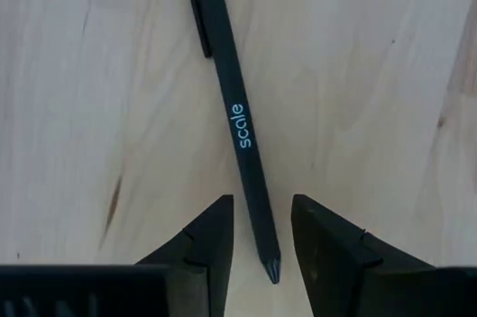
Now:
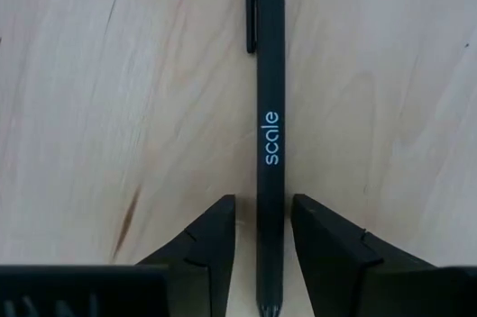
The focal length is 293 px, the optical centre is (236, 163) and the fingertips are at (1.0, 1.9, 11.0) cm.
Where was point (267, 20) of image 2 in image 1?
[218, 30]
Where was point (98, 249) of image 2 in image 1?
[89, 235]
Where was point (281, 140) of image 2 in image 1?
[250, 127]
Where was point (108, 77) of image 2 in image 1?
[89, 82]
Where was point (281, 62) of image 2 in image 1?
[233, 64]
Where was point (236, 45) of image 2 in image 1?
[195, 50]
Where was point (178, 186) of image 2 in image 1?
[155, 172]
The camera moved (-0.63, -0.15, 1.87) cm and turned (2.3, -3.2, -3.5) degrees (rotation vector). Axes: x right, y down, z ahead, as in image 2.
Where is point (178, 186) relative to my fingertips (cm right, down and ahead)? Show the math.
In image 1: (155, 172)
Lens distortion: small
Without the rotation = (155, 172) rotated by (-2.3, 3.2, 3.5) degrees = (171, 179)
Shift in x = 171 - 178 = -7 px, too small to triangulate
Depth ≈ 10.1 cm
Right of the camera = (x - centre x) × depth / focal length = (178 - 236) × 10.1 / 293 = -2.0 cm
Down from the camera = (y - centre y) × depth / focal length = (186 - 163) × 10.1 / 293 = 0.8 cm
Offset = (right, down, depth) - fingertips = (-2.0, 0.8, 10.1) - (1.0, 1.9, 11.0) = (-3.0, -1.1, -0.9) cm
Is that point where the fingertips would close? maybe
